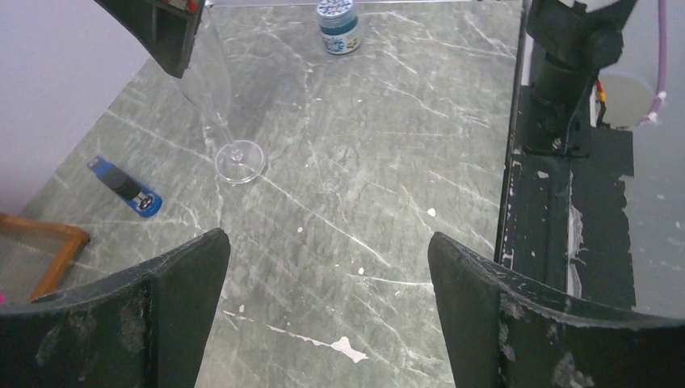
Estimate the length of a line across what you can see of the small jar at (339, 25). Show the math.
Physical size ~ 6.2 cm
Edges: (320, 28), (357, 24)
Size in the image = sqrt((357 - 320)**2 + (28 - 24)**2) = 37 px
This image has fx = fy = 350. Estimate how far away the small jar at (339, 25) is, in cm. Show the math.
Distance from the camera = focal length * physical size / size in the image = 350 * 6.2 / 37 = 58.6 cm
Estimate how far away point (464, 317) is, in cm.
10.6
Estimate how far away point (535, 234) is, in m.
0.365
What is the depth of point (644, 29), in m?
0.478
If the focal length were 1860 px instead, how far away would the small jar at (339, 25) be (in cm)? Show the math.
Distance from the camera = focal length * physical size / size in the image = 1860 * 6.2 / 37 = 311.7 cm
